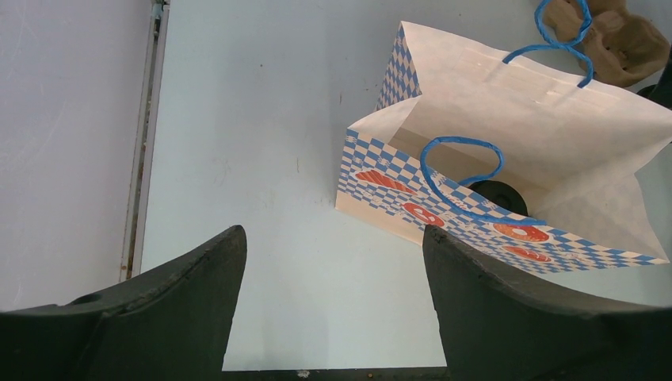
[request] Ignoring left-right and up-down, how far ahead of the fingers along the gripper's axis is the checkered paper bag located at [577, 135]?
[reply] around 0.206 m
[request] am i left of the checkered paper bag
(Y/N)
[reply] Y
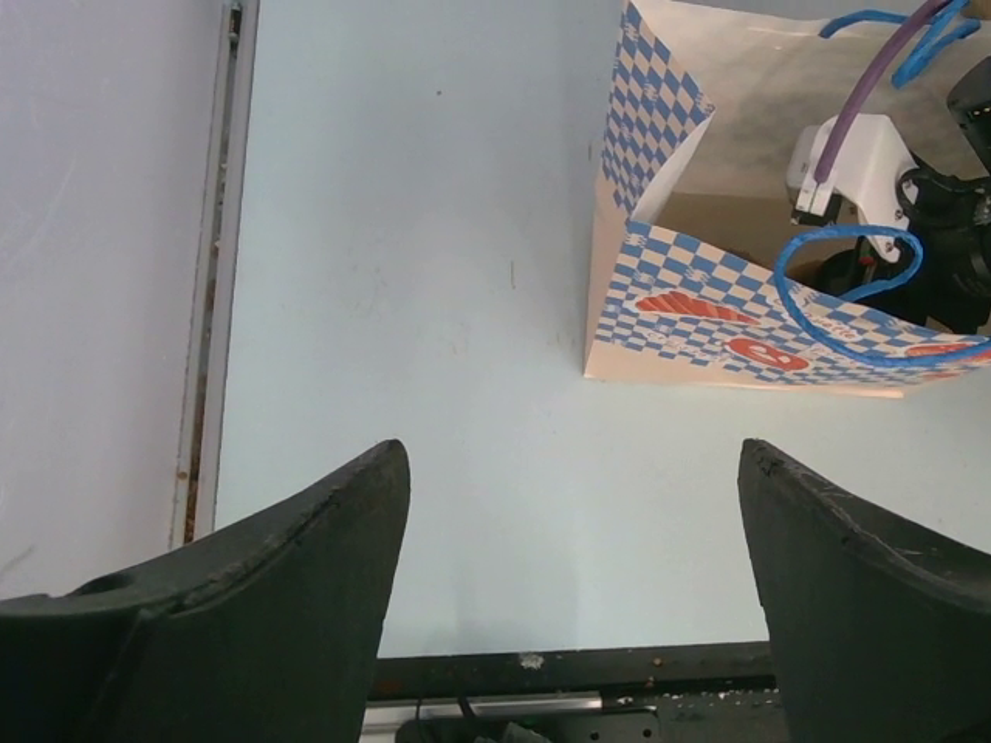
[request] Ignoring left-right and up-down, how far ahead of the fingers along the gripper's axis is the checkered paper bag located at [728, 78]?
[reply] around 0.309 m
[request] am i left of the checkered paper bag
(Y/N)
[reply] Y
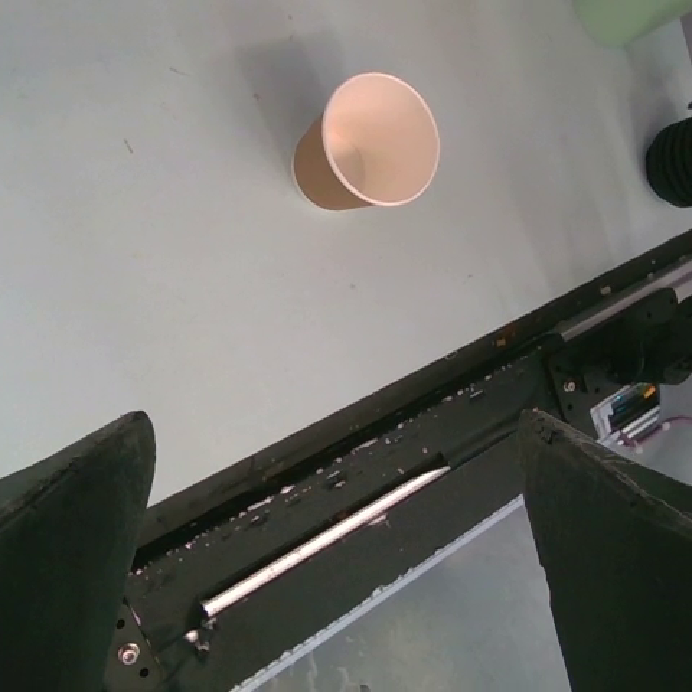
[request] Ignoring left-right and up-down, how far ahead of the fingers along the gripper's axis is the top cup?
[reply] around 0.348 m
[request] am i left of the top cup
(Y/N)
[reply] Y
